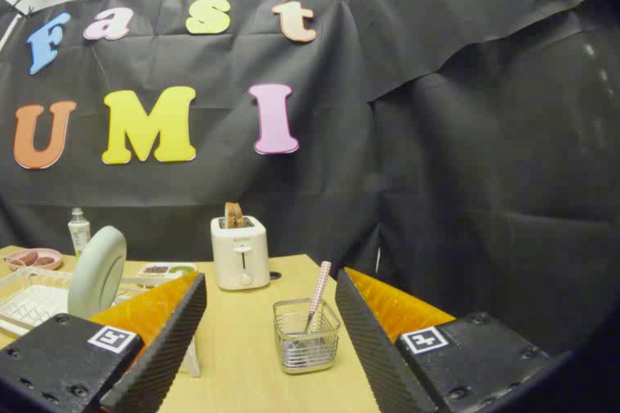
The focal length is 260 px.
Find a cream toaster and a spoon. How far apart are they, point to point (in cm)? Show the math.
Cream toaster: at (240, 252), depth ≈ 54.3 cm
Spoon: at (317, 296), depth ≈ 32.0 cm
Difference across the image ≈ 13.4 cm
Depth difference = 54.3 − 32.0 = 22.3 cm
Distance = √(difference across the image² + depth difference²) = √(13.4² + 22.3²) = 26.0 cm
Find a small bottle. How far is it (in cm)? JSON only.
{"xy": [79, 230], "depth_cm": 52.9}
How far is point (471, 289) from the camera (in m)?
0.50
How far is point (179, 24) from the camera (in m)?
0.88
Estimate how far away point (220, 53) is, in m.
0.93
